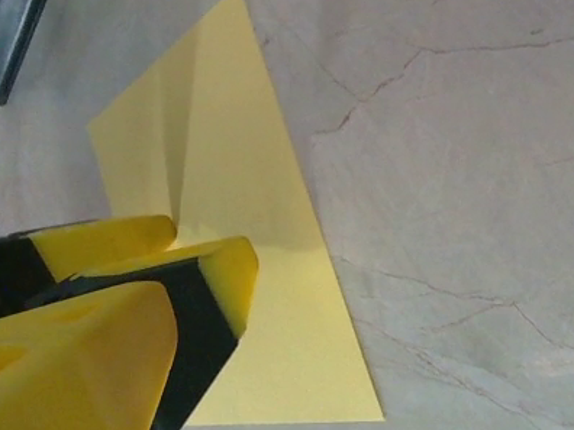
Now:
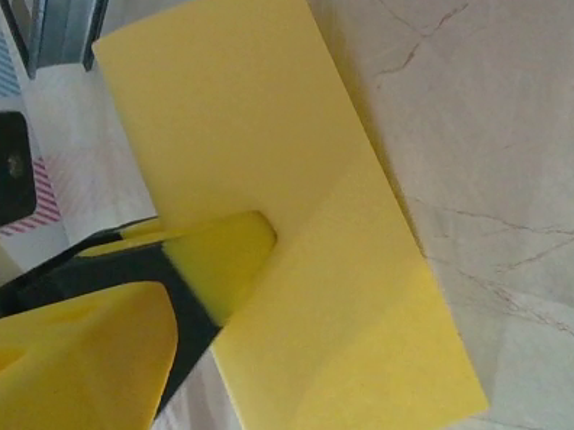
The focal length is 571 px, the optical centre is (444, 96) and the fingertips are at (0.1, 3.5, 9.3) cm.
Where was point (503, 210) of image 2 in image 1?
[428, 274]
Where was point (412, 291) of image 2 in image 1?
[334, 353]
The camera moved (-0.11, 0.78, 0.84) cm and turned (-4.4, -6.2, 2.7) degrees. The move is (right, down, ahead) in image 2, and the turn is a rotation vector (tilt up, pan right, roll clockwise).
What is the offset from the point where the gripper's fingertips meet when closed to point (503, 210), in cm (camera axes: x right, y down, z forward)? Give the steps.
In image 1: (428, 274)
Lens distortion: small
Without the rotation = (428, 274) rotated by (4.4, 6.2, -2.7) degrees = (497, 227)
Disparity in y = 227 - 210 = 17 px
Pixels from centre = 227 - 96 = 131 px
Depth = (focal length · move down - pixels from centre · move ahead) / disparity = (571 · 0.78 - 131 · 0.84) / 17 = (445.38 - 110.04) / 17 = 335.34 / 17 = 19.7 cm
Right of the camera = (x - centre x) · depth / focal length = (503 - 444) · 19.7 / 571 = 2.0 cm
Down from the camera = (y - centre y) · depth / focal length = (210 - 96) · 19.7 / 571 = 3.9 cm
Offset = (right, down, depth) - fingertips = (2.0, 3.9, 19.7) - (0.1, 3.5, 9.3) = (1.9, 0.4, 10.4) cm
Would closing now pinch that exact spot? no
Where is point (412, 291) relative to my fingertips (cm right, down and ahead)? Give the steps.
In image 1: (334, 353)
Lens distortion: small, but the point shifts too little to triangulate reliably
Depth by eye ≈ 22.2 cm
Right of the camera = (x - centre x) · depth / focal length = (412 - 444) · 22.2 / 571 = -1.2 cm
Down from the camera = (y - centre y) · depth / focal length = (291 - 96) · 22.2 / 571 = 7.6 cm
Offset = (right, down, depth) - fingertips = (-1.2, 7.6, 22.2) - (0.1, 3.5, 9.3) = (-1.3, 4.1, 12.9) cm
Would closing now pinch that exact spot? no
